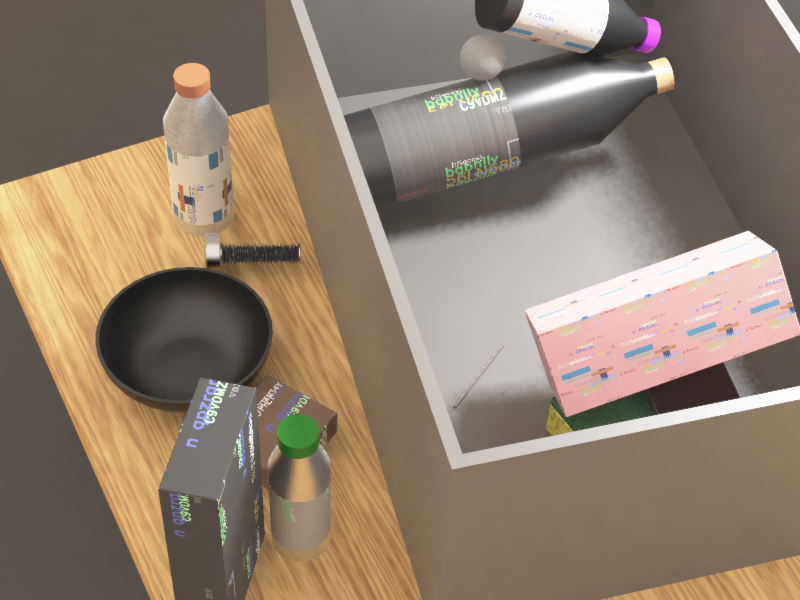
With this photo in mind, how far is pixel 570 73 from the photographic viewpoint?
52.55 inches

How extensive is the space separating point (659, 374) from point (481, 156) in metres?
0.274

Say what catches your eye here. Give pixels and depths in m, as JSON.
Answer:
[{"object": "box", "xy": [663, 322], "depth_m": 1.163}]

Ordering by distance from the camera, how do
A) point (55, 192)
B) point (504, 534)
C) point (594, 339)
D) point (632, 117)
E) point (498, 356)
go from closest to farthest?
point (504, 534), point (594, 339), point (498, 356), point (55, 192), point (632, 117)

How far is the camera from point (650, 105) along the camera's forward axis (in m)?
1.518

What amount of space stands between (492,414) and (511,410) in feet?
0.055

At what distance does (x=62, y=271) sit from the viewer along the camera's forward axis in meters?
1.351

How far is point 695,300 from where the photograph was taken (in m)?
1.161

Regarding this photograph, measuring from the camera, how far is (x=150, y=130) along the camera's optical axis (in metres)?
2.827

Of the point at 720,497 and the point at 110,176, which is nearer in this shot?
the point at 720,497

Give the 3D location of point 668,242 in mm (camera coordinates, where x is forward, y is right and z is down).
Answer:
(1397, 246, -53)

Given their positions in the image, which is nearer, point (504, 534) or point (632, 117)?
point (504, 534)

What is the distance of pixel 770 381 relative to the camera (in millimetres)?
1296

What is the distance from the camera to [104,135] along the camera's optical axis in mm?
2814

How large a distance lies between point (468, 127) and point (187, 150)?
0.243 meters

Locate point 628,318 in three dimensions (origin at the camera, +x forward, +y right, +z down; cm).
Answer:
(116.1, 17.4, 1.4)

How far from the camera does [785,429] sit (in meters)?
1.036

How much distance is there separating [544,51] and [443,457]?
0.665 m
